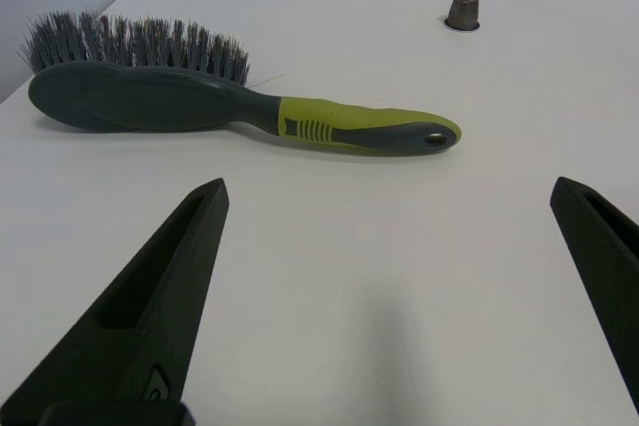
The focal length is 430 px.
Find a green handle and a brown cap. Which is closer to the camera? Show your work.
Green handle: at (396, 131), depth: about 26.5 cm
Brown cap: at (461, 21), depth: about 41.8 cm
Comparison: 26.5 < 41.8
Closer to the camera: green handle
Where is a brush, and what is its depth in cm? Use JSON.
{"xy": [147, 74], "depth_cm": 26.3}
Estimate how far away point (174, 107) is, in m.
0.27
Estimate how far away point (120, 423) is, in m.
0.06
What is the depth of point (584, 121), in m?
0.32
